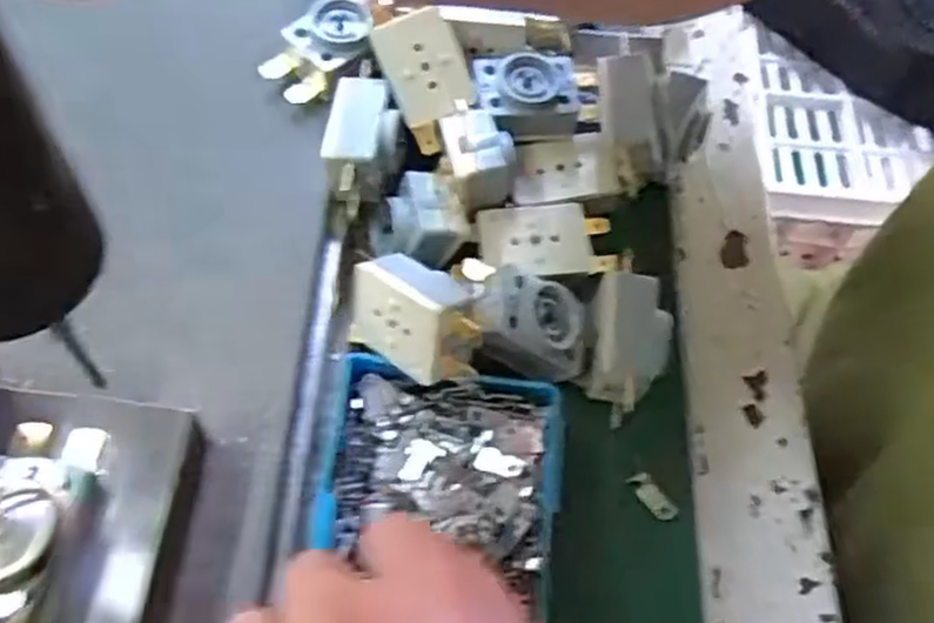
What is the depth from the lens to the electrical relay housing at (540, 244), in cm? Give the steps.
Edge pixels: (478, 238), (604, 229)
True size parallel to the image plane: about 4.6 cm
Apparent size = sqrt((604 - 478)^2 + (238 - 229)^2) = 126 px
Focal length: about 850 px
Depth = focal length * true size / apparent size = 850 * 4.6 / 126 = 31.0 cm
